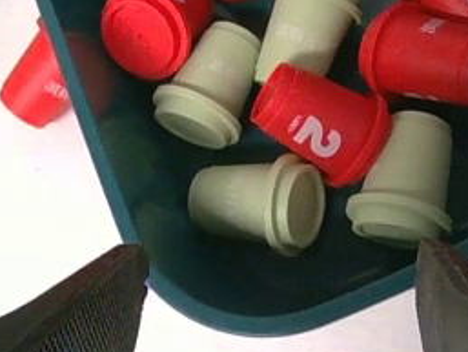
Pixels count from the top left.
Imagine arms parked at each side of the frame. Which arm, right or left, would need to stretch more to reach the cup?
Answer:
Left.
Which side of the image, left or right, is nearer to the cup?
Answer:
Right.
